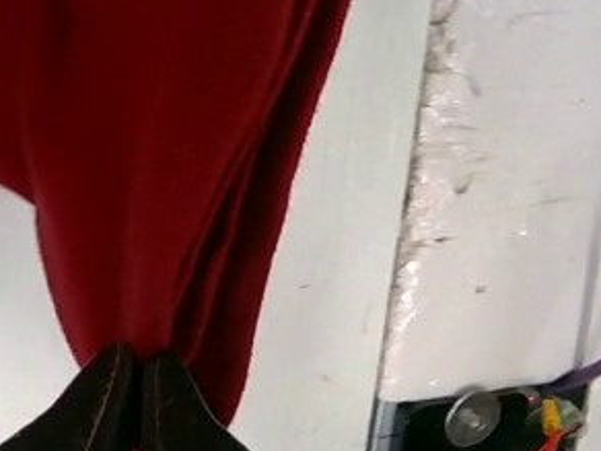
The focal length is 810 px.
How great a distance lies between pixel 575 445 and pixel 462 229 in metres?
0.158

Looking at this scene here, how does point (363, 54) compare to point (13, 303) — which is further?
point (363, 54)

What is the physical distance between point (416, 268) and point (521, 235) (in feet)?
0.175

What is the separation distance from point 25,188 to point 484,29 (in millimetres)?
189

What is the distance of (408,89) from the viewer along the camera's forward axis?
32.9 cm

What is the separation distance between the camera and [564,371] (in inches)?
16.50

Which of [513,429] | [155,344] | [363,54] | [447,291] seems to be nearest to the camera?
[155,344]

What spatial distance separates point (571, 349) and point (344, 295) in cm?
13.5

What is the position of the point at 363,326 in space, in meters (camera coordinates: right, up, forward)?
(0.026, -0.044, 0.357)

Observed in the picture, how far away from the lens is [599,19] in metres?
0.357

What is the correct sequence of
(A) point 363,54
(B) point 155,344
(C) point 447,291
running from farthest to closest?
(C) point 447,291, (A) point 363,54, (B) point 155,344

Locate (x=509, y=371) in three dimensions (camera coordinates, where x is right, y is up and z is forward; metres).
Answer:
(0.099, -0.071, 0.403)

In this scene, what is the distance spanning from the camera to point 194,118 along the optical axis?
6.65 inches

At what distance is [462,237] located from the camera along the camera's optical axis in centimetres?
36.4

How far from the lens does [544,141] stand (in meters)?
0.366

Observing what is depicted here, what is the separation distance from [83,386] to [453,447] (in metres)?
0.328

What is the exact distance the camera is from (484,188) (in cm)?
36.0

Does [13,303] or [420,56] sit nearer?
[13,303]

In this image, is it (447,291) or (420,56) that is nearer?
(420,56)

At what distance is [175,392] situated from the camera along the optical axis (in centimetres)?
11.4

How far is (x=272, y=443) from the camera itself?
0.357 m

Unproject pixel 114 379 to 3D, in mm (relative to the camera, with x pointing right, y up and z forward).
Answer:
(-28, -23, 118)

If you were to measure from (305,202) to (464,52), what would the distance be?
85 millimetres
